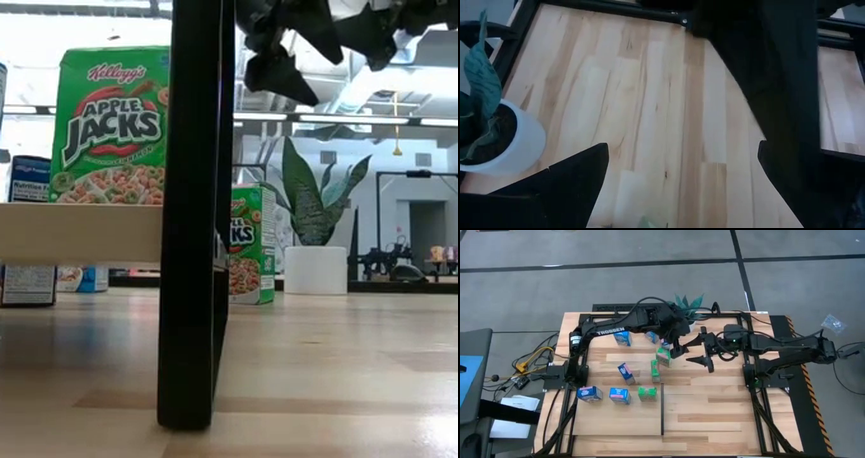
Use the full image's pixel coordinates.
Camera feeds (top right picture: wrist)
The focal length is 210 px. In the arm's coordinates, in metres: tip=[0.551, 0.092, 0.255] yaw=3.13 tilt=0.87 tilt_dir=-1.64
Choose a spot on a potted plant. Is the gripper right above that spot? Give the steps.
Potted plant: pixel (498, 136)
Where the gripper would land: (661, 204)
Gap right in the picture ~ -0.213 m
Gap up in the picture ~ 0.066 m
Picture right, in the arm's axes = (cos(yaw), sin(yaw)) = (cos(3.13), sin(3.13)) = (-1.000, 0.012)
Picture up, in the arm's axes = (-sin(yaw), cos(yaw)) = (-0.012, -1.000)
Move = gap right * picture right + gap up * picture up = -0.213 * (-1.000, 0.012) + 0.066 * (-0.012, -1.000) = (0.212, -0.069) m
New position = tip + move = (0.551, 0.092) + (0.212, -0.069) = (0.763, 0.023) m
Distance to move = sqrt(0.212**2 + (-0.069)**2) = 0.223 m
Lined up (within 0.02 m)? 0.223 >= 0.02, so no
